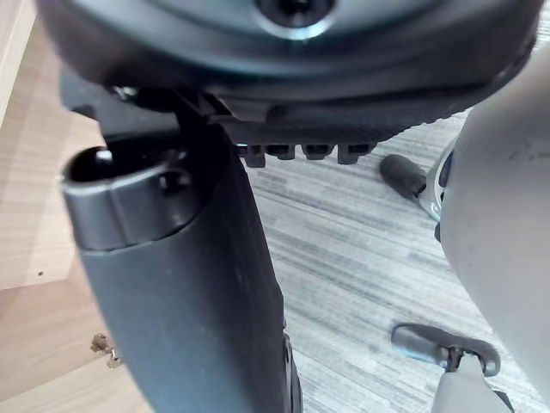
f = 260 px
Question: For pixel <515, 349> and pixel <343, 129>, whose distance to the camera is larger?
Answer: That's pixel <515, 349>.

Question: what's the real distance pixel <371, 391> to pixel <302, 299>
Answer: Approximately 24.1 centimetres.

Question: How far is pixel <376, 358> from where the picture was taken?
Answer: Looks like 56.6 centimetres.

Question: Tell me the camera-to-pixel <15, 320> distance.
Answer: Close to 52.4 centimetres.

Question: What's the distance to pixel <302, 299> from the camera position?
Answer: It's about 62.3 centimetres away.

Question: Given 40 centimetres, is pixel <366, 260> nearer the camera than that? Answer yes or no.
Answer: no

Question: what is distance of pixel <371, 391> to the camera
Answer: The depth is 56.8 centimetres.

